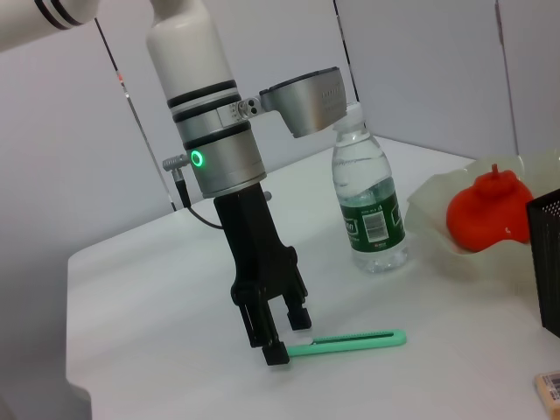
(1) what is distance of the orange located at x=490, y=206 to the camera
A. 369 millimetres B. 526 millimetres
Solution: B.
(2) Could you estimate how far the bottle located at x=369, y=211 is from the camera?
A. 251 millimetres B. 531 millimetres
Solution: B.
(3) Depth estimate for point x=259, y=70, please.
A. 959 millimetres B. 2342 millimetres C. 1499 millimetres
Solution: A.
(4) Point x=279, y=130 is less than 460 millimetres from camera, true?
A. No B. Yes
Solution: A.
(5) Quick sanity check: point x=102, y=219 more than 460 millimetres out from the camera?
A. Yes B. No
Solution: A.
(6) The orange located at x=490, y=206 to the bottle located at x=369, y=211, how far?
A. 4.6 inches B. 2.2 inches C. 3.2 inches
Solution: A.
